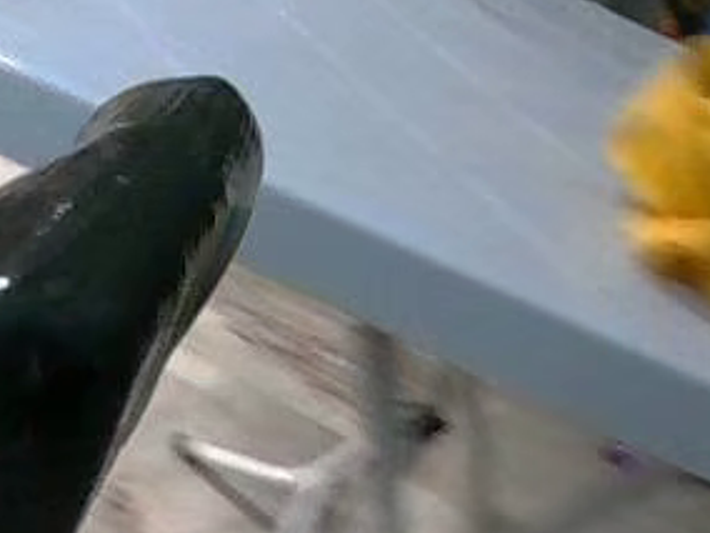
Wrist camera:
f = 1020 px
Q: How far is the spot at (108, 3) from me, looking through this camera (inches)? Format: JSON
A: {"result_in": 19.8}
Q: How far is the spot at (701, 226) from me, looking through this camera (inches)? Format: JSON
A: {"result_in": 17.0}
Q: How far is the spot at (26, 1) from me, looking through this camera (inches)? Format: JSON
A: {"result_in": 18.4}
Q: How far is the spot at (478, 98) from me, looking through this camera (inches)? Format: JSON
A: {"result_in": 23.2}
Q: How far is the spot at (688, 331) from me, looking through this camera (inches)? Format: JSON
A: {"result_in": 15.5}
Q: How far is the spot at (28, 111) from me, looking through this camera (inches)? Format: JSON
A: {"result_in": 15.9}
